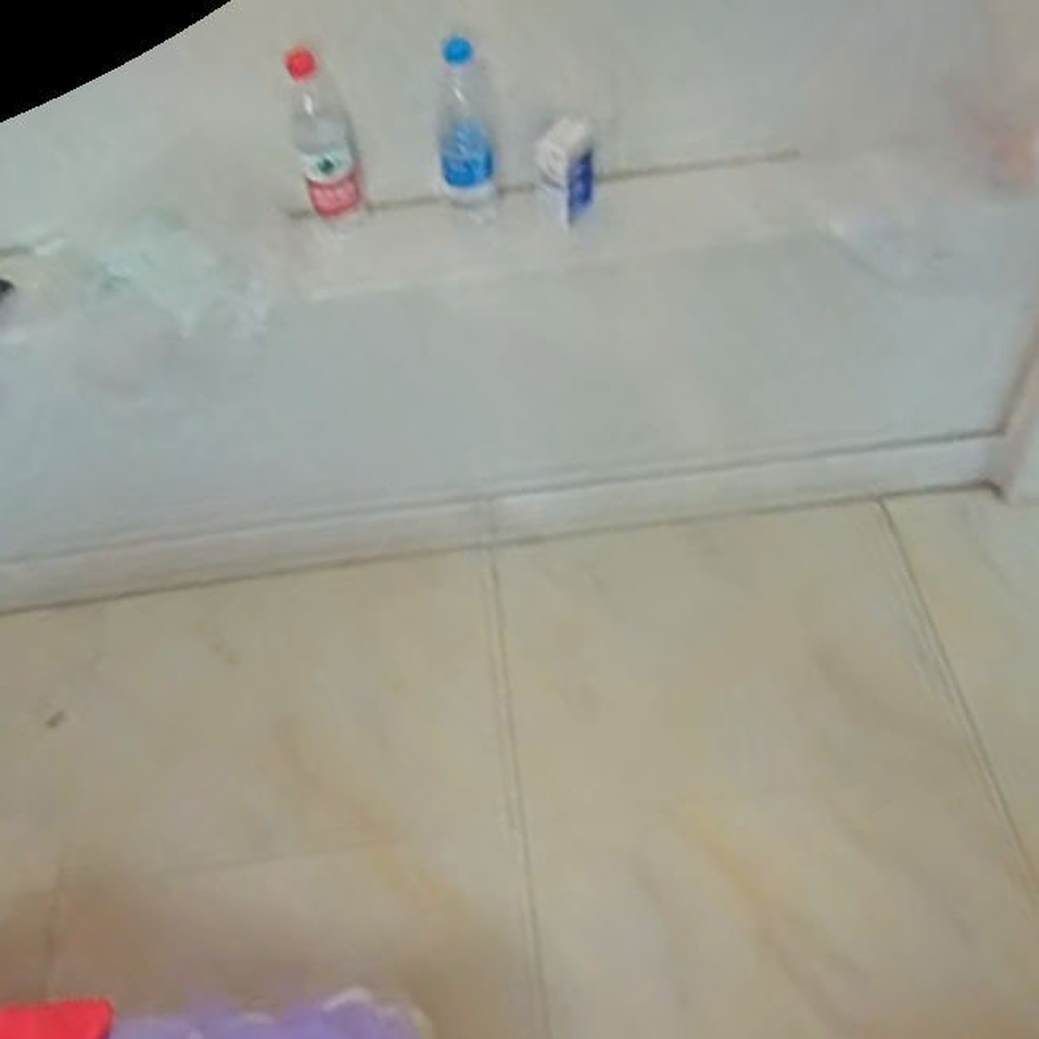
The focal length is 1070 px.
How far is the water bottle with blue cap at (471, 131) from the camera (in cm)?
123.2
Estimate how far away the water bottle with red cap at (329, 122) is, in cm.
124.2
